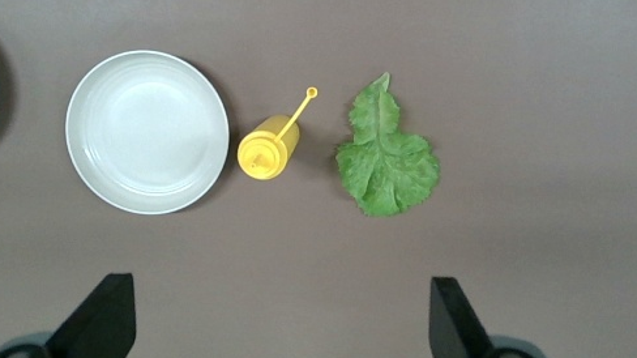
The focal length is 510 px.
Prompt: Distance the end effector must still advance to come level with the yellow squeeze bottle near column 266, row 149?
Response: 302 millimetres in the pointing direction.

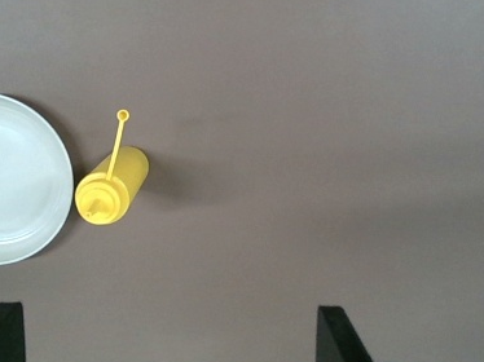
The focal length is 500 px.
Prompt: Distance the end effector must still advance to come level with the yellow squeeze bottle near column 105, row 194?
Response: 259 millimetres in the pointing direction.

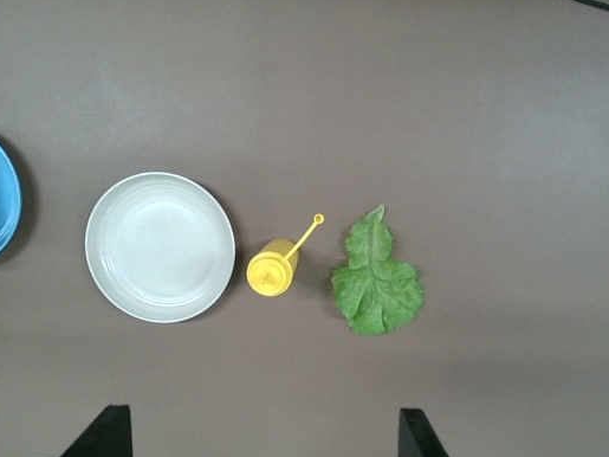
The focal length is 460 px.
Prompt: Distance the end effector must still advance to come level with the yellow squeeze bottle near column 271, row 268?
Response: 301 millimetres in the pointing direction.

